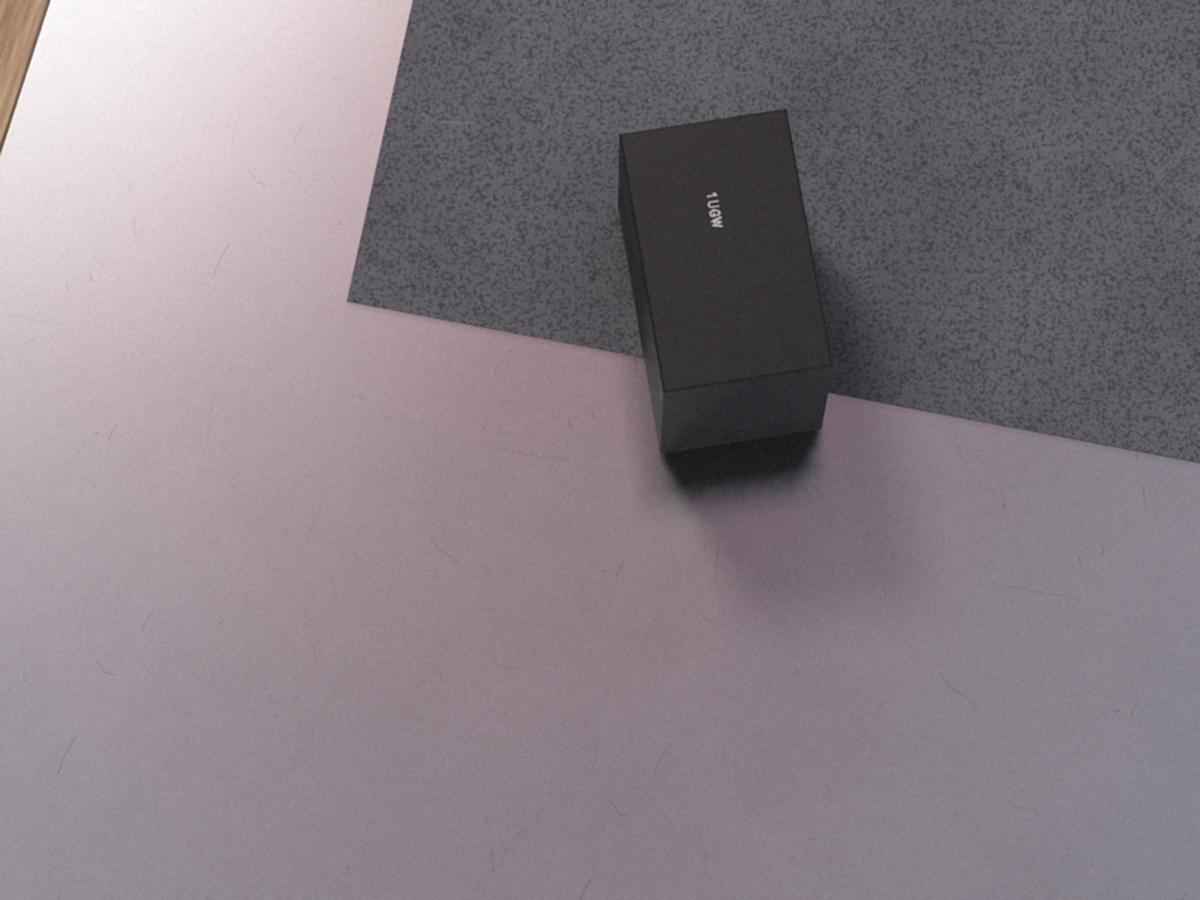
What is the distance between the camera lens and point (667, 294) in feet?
5.333

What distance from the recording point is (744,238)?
5.350 ft

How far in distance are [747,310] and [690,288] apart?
2.2cm

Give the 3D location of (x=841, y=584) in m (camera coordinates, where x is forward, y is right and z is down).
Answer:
(1.690, 0.089, 0.049)

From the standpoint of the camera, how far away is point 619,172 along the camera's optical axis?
167.7 cm

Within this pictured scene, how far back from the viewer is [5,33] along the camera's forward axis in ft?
8.149

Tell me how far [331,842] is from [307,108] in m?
0.280

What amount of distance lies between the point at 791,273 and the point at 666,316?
4.7 cm

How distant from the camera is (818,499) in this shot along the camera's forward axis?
169.8 cm

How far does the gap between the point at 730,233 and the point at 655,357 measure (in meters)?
0.051

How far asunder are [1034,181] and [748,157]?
0.142 meters

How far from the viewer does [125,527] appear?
1.695 metres

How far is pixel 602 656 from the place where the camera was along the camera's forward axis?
5.522 ft

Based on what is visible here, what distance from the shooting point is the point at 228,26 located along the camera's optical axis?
1.744 meters

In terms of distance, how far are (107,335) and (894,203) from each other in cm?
29.8

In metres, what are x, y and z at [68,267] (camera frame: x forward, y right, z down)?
(1.720, -0.198, -0.068)

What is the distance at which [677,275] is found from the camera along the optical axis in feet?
5.339

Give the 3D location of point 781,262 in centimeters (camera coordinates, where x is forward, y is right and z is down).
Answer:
(162.9, 6.4, -6.6)
